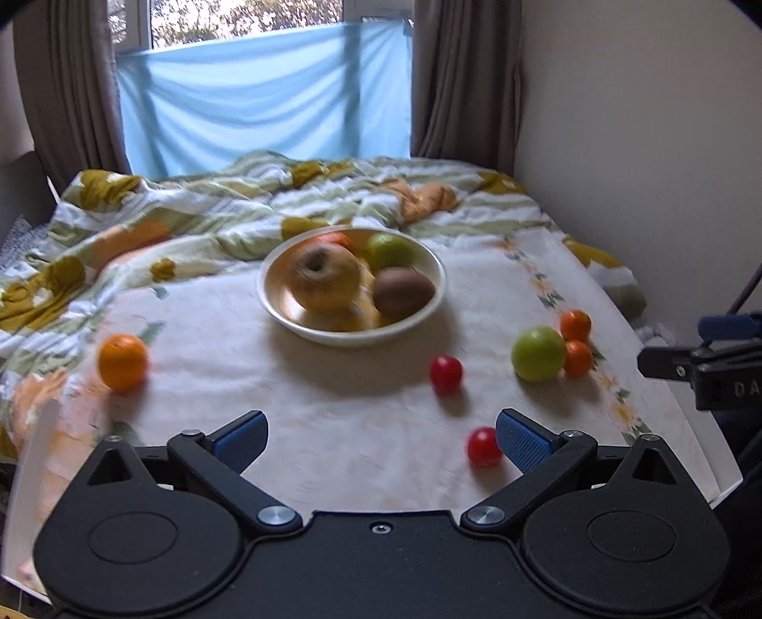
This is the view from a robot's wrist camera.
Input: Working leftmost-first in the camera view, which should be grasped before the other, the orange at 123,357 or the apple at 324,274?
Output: the orange
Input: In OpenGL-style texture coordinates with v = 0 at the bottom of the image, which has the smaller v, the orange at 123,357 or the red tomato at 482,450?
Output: the red tomato
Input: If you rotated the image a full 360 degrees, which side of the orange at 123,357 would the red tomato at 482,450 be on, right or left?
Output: right
